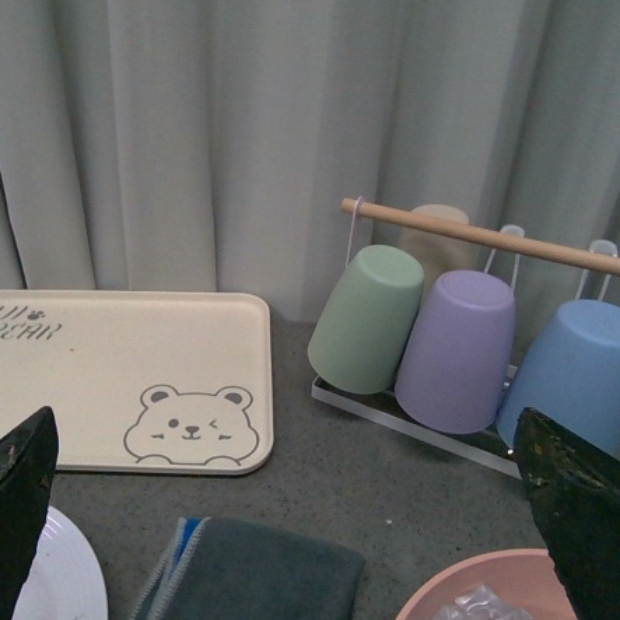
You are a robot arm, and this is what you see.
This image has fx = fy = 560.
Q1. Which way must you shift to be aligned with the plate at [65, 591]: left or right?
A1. Left, I think.

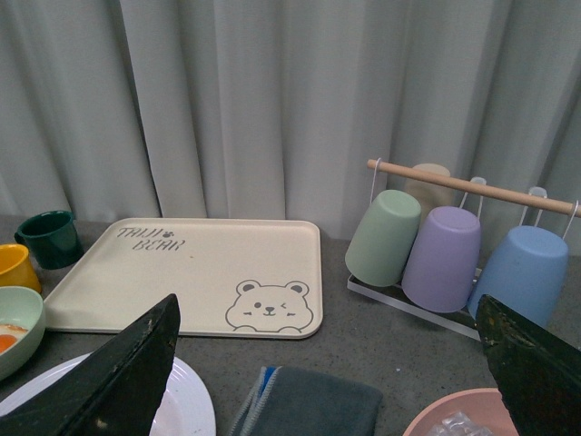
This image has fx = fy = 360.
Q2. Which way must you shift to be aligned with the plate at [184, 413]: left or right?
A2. Left, I think.

